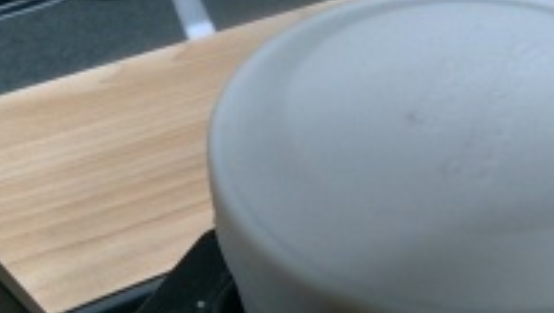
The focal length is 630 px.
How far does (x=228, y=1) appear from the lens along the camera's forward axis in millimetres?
1706

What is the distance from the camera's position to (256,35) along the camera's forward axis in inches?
14.36

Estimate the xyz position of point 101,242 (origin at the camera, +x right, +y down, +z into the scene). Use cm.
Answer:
(-7.0, 3.6, 26.9)

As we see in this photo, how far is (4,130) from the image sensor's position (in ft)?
1.099

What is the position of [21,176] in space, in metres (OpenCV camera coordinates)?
(-0.113, 0.011, 0.307)

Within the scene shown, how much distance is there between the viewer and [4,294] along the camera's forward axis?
200mm

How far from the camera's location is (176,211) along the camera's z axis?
0.275 metres

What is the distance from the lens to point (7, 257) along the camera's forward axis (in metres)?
0.272

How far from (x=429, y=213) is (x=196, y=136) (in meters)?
0.267

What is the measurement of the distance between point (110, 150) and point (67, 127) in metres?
0.032

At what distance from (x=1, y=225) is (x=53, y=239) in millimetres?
27

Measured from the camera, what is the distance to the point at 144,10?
1727 mm

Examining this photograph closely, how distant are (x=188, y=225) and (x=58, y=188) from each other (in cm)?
6.8

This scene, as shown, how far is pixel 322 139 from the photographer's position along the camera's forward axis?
5.4cm

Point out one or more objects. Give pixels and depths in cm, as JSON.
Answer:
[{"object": "white lid", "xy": [477, 153], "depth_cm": 5.0}, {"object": "held jar", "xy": [466, 300], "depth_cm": 4.2}]
